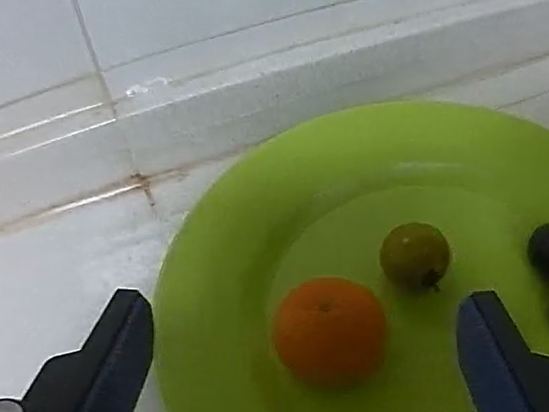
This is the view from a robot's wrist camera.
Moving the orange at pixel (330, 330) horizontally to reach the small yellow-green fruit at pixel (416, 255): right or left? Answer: Right.
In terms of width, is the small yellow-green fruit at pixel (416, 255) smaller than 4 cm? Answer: Yes.
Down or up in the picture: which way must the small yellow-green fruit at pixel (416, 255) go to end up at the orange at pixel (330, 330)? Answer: Down.
